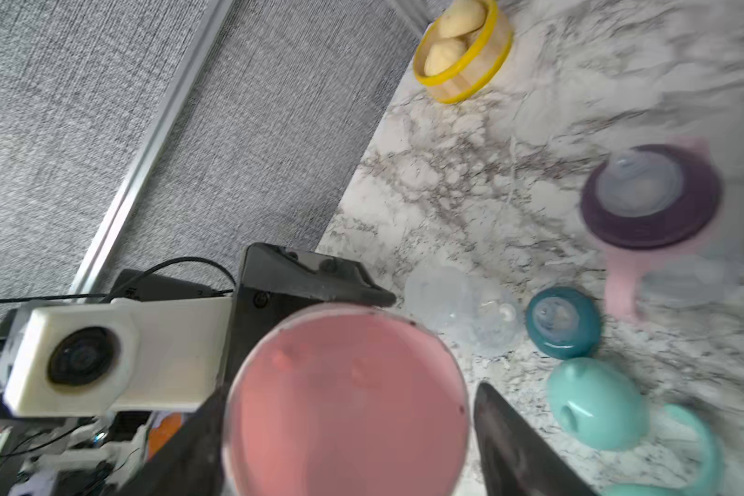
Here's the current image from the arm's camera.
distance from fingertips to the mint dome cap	26.0cm
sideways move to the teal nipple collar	20.3cm right
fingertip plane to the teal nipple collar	17.6cm
